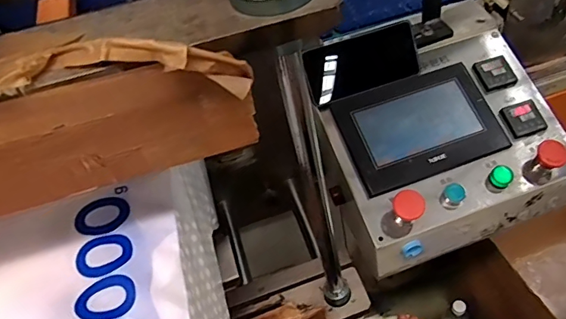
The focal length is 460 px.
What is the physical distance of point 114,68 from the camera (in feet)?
0.870

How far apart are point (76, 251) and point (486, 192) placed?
46.5 cm

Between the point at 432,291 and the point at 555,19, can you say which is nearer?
the point at 555,19

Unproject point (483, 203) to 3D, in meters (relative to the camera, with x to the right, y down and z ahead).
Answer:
(0.261, 0.056, 0.567)

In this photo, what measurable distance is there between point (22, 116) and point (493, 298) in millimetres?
964

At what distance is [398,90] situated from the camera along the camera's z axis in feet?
2.165

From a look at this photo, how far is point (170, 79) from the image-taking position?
27.5 centimetres

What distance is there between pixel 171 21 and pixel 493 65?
51.9 centimetres

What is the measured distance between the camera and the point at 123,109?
277 mm

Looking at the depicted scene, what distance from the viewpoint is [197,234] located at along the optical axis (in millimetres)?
409

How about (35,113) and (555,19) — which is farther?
(555,19)

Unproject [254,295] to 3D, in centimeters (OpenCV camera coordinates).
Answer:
(-3.8, 18.6, 62.9)

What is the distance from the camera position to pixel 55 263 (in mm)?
363

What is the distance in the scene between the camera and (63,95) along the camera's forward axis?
0.265m

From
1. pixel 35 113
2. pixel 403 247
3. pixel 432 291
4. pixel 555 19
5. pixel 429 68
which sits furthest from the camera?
pixel 432 291

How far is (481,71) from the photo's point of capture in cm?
64.9

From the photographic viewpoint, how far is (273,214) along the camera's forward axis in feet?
2.821

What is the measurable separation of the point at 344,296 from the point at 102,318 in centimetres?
31.0

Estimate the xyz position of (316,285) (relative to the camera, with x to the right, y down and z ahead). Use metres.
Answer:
(0.045, 0.164, 0.592)

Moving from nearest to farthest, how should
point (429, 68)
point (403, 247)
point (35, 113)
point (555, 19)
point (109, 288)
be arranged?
point (35, 113) → point (109, 288) → point (403, 247) → point (429, 68) → point (555, 19)

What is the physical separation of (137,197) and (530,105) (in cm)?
52.1

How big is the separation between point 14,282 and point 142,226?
9.3 centimetres
